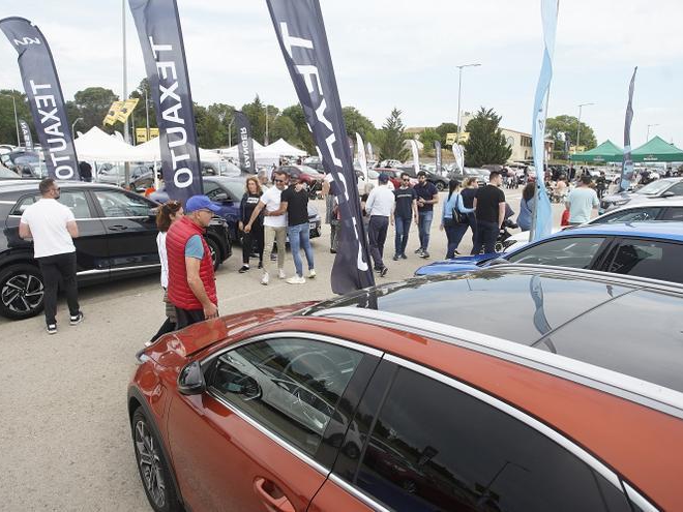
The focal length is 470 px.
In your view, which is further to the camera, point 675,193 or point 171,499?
point 675,193

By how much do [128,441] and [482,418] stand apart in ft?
10.0

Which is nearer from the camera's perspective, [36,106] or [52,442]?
[52,442]

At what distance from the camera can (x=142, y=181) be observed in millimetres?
20920

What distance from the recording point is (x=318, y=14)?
4462mm

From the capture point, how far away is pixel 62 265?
541cm

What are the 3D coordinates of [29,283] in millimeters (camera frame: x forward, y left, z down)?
(5906, 3984, 357)

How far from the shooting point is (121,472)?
10.2 feet

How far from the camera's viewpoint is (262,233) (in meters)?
8.83

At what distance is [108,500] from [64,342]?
2889 mm

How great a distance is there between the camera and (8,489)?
292 centimetres

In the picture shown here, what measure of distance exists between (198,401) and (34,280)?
4945 millimetres

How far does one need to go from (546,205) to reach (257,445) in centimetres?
636

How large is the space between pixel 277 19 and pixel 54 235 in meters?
3.41

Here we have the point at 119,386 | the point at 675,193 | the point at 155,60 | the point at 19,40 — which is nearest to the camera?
the point at 119,386

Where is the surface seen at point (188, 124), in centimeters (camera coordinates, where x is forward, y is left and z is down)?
(737, 242, -208)

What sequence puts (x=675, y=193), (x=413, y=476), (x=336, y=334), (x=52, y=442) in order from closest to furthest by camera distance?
(x=413, y=476) < (x=336, y=334) < (x=52, y=442) < (x=675, y=193)

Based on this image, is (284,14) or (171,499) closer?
(171,499)

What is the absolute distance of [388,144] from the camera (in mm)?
65066

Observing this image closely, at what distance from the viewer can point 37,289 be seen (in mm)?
6020

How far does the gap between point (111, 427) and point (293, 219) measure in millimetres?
4476

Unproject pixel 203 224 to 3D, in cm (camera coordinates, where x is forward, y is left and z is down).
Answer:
(405, 120, -27)

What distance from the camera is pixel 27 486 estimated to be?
295cm
